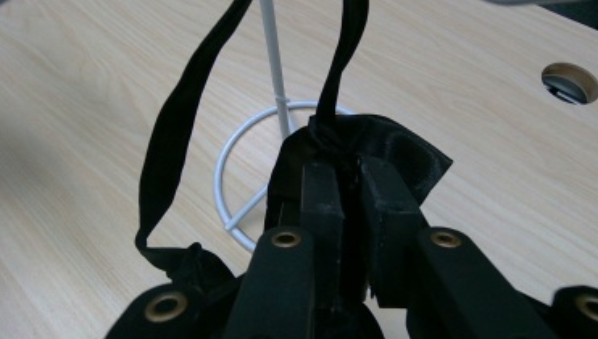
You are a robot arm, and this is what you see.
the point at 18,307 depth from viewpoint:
24cm
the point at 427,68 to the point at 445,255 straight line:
29cm
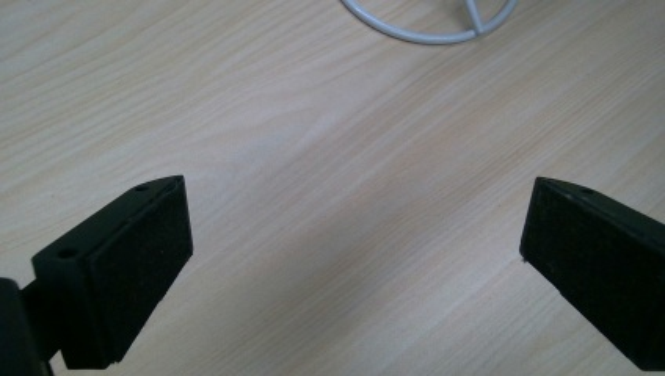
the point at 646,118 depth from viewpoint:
21cm
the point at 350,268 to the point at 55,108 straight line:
18cm
